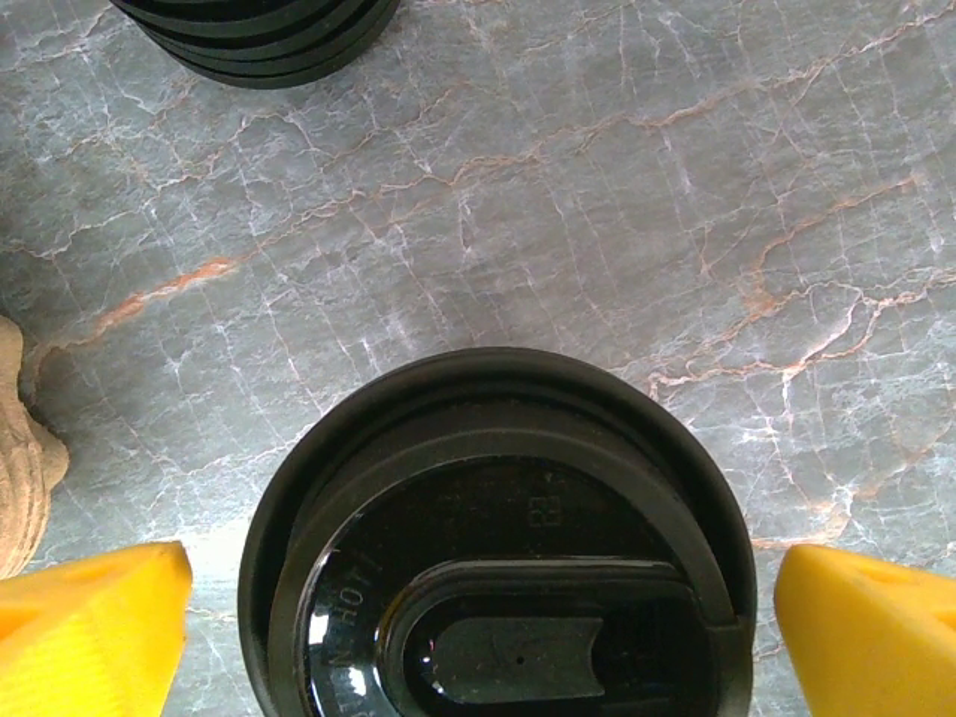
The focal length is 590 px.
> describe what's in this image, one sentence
A wrist or gripper camera view looking down at a black round cup lid between two yellow gripper fingers, on a grey veined stone-look surface, with a stack of black round items at the top edge and a tan ridged object at the left edge.
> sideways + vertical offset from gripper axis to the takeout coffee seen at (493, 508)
Adjust 0.1 cm right and 1.6 cm up.
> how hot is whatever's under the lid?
Can't tell from a photo.
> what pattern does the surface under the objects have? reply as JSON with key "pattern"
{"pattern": "marble-like veins"}
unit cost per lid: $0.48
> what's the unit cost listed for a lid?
The listed unit cost is $0.48 per lid.
